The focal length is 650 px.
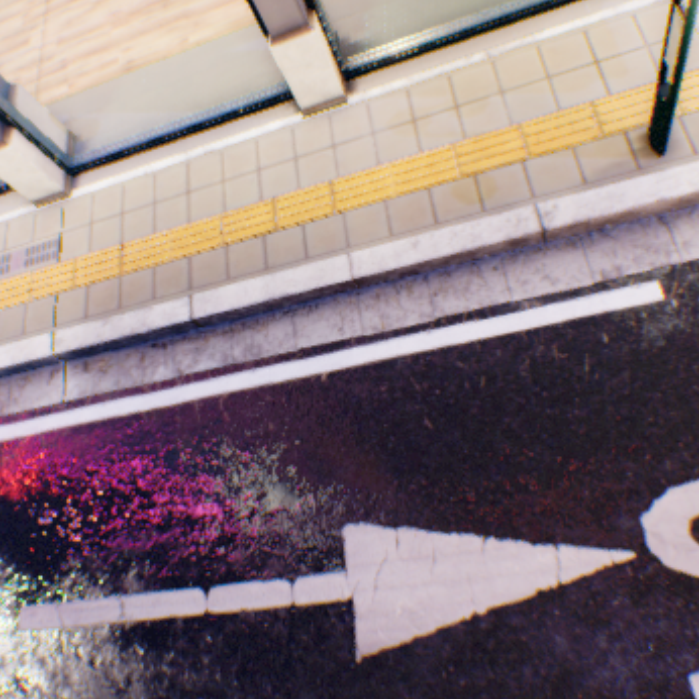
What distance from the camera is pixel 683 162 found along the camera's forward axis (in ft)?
14.8

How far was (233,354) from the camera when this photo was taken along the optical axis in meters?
5.21

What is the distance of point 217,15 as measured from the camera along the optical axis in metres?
6.40

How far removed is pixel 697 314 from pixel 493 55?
254 cm

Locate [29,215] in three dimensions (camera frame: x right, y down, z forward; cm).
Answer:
(-326, -137, 618)

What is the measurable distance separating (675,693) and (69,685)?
3.92 metres

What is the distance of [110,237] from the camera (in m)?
5.76

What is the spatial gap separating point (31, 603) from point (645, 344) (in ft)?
16.0

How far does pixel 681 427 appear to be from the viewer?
13.7 feet

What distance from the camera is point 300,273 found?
5.05 metres

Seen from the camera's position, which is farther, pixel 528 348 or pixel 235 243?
pixel 235 243

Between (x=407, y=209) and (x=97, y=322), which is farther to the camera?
(x=97, y=322)

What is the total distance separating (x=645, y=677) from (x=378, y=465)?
1.88 meters

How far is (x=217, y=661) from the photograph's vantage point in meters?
4.45

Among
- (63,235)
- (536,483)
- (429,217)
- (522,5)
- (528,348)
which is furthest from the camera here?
(63,235)

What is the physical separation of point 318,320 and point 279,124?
190 cm

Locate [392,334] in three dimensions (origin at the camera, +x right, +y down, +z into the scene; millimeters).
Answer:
(299, -128, 4899)

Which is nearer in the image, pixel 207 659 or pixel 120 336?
pixel 207 659

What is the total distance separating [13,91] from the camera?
5580mm

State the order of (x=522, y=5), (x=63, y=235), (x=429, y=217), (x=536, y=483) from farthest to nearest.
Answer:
(x=63, y=235) > (x=522, y=5) > (x=429, y=217) > (x=536, y=483)

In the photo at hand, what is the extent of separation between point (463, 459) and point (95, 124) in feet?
16.2

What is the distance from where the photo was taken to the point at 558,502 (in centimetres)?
422

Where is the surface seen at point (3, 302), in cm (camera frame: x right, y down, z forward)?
(-334, -46, 587)
